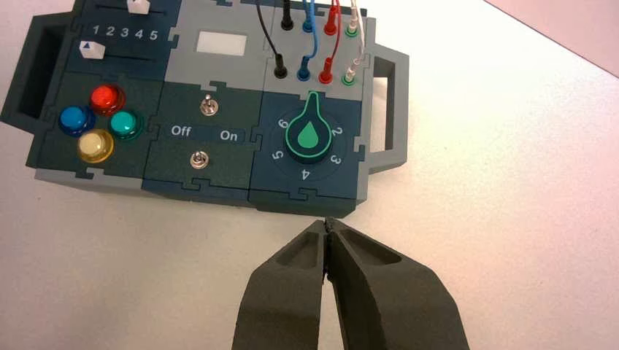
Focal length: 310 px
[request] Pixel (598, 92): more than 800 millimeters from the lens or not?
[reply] no
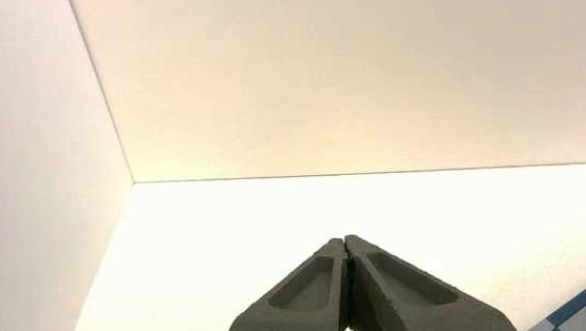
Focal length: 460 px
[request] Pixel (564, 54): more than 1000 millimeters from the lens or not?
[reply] no
